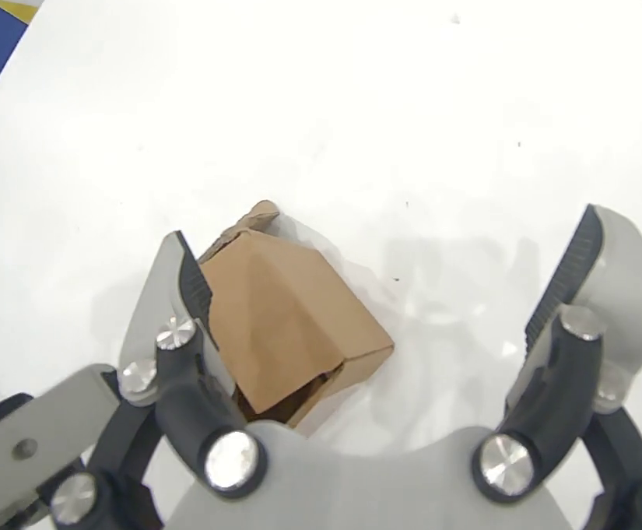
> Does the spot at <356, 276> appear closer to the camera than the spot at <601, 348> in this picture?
no
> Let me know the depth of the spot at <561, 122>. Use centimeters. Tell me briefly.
About 19.9 cm.
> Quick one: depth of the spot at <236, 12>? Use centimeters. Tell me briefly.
Its depth is about 31.1 cm.
